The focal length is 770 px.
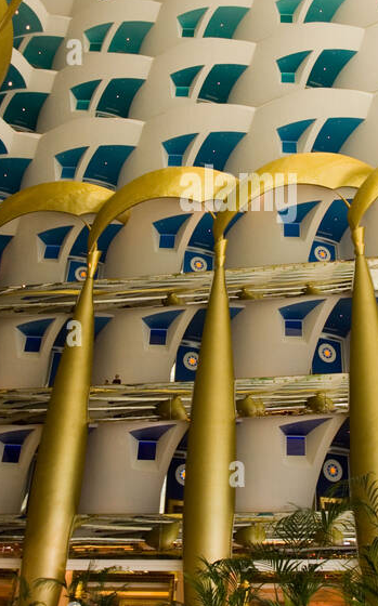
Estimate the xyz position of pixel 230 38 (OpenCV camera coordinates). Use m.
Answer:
(1.22, -7.81, 22.13)

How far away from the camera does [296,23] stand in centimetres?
2087

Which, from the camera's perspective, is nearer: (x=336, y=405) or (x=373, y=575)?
(x=373, y=575)

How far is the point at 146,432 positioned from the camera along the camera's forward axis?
1780 cm

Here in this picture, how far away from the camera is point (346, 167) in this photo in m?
17.1

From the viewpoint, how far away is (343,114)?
18.7 m

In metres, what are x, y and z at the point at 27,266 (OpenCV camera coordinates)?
(-3.99, -0.95, 19.52)

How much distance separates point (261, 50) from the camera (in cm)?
2041

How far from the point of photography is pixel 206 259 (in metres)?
20.3

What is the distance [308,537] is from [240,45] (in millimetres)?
15341

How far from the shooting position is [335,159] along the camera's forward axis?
17.0 m

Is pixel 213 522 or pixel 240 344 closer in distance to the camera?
pixel 213 522

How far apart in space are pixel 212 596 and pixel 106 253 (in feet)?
42.7

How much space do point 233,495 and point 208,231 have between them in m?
7.80

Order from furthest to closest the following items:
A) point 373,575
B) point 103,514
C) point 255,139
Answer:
point 255,139 → point 103,514 → point 373,575

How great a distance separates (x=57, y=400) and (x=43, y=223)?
5472mm

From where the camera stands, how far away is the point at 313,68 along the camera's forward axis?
817 inches

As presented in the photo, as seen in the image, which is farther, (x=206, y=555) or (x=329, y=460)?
(x=329, y=460)

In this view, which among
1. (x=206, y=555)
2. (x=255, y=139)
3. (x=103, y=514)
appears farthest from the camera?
(x=255, y=139)

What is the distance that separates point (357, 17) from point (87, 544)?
15345 millimetres

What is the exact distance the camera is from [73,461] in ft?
50.4

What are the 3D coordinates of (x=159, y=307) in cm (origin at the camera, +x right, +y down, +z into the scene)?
(-65, 8, 1805)

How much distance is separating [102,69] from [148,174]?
213 inches
